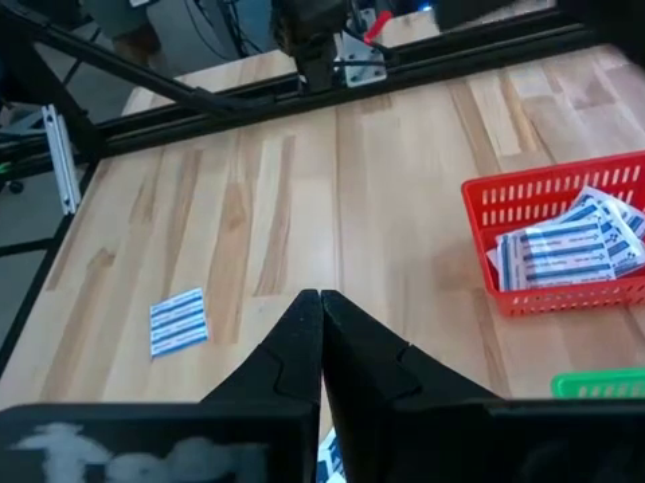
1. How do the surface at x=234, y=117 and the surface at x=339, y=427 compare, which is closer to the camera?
The surface at x=339, y=427, it seems.
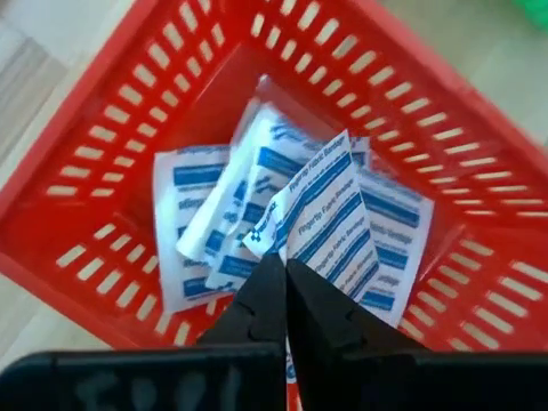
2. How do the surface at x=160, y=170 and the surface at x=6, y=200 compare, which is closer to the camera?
The surface at x=6, y=200, it seems.
